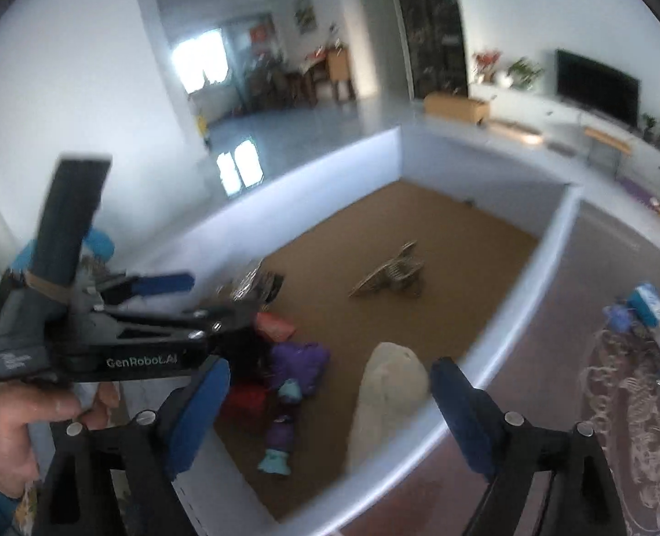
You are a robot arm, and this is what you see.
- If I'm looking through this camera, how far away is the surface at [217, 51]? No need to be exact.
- roughly 3093 mm
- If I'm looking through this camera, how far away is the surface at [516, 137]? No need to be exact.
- roughly 1817 mm
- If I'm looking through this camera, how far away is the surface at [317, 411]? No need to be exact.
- roughly 201 mm
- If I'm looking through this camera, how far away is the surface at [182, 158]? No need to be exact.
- roughly 1529 mm
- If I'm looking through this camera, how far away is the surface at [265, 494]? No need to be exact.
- roughly 155 mm
